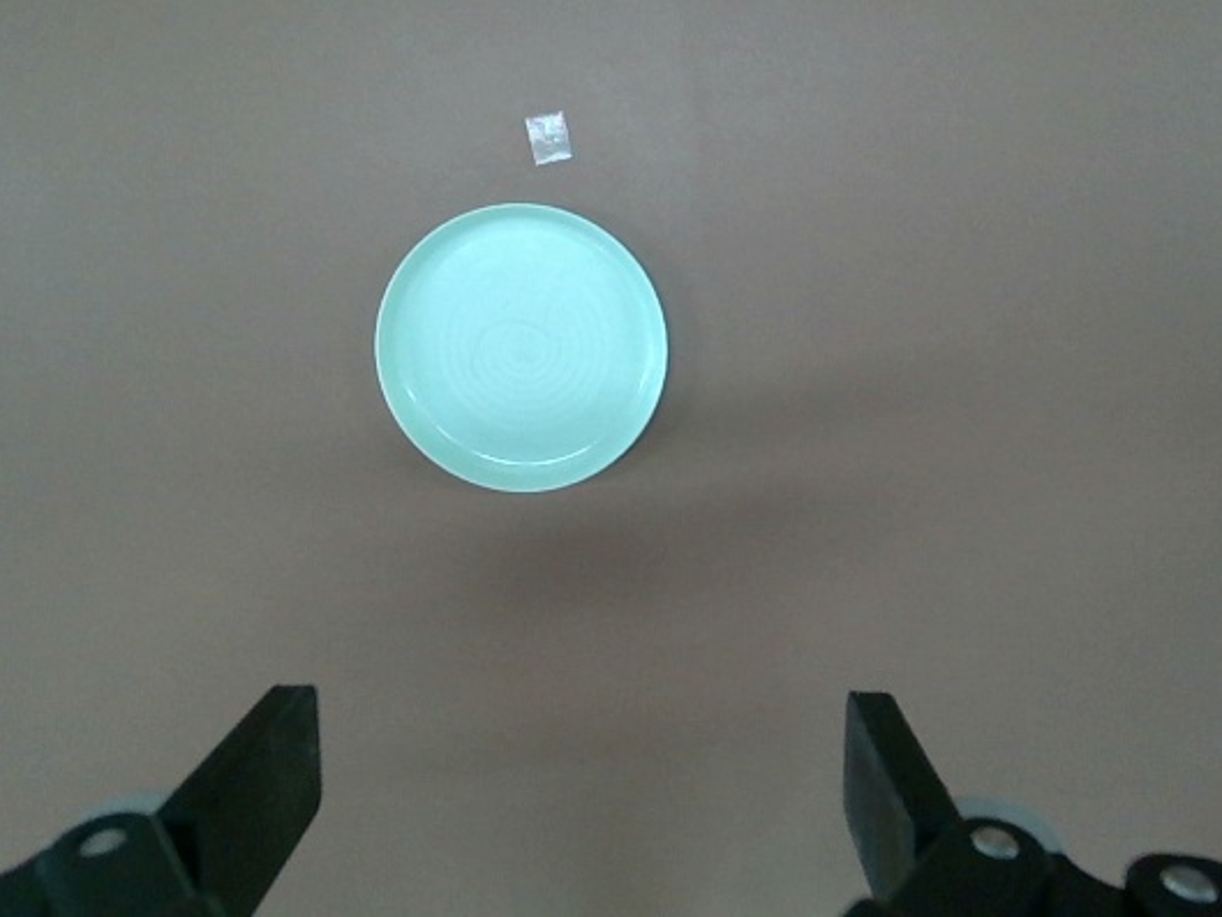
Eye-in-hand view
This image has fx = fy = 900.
In this image, the depth of the light blue plate is roughly 23.0 in.
The width of the light blue plate is 7.3 in.
The small pale scrap lies at roughly 22.3 in from the camera.
